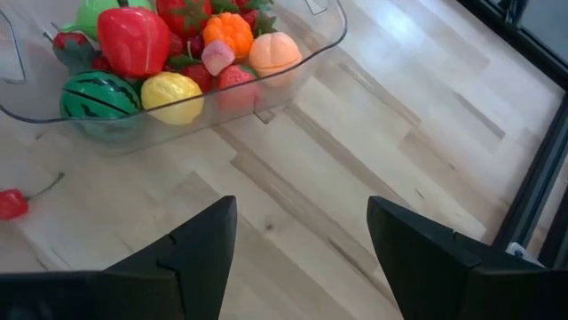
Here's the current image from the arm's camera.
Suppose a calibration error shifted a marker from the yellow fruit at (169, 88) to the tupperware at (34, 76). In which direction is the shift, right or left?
left
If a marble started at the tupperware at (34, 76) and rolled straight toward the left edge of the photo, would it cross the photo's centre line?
no
